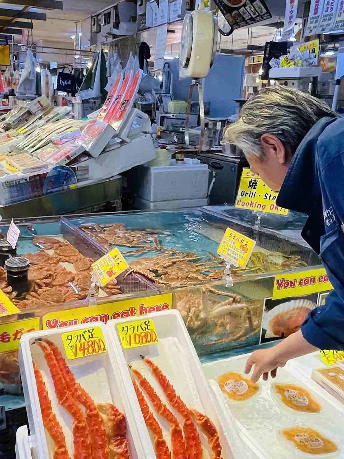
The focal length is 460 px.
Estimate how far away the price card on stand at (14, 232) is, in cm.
244.3
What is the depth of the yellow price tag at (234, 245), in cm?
196.4
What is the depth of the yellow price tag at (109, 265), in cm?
174.6
